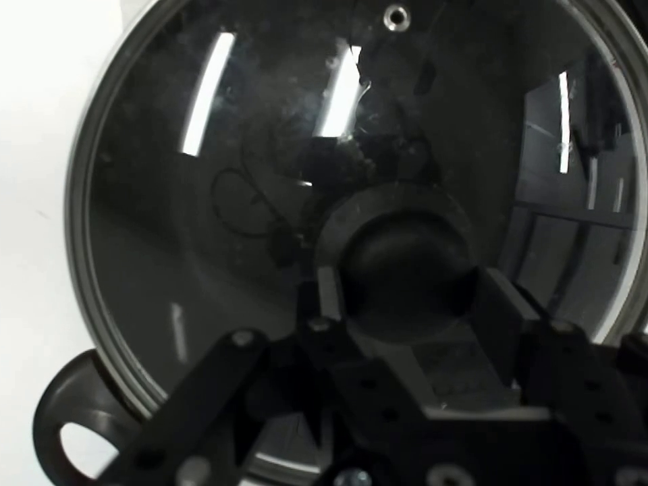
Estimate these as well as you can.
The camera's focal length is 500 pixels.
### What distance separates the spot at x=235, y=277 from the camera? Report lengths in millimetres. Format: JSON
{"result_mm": 219}

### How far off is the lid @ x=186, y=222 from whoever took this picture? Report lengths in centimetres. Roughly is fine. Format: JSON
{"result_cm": 21}

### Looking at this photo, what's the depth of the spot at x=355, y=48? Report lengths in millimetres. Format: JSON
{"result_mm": 198}

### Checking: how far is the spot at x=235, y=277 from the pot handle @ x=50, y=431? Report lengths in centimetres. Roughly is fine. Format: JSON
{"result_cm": 12}

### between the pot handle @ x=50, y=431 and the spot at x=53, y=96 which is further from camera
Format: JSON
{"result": "spot at x=53, y=96"}

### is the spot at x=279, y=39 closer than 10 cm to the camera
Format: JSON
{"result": false}

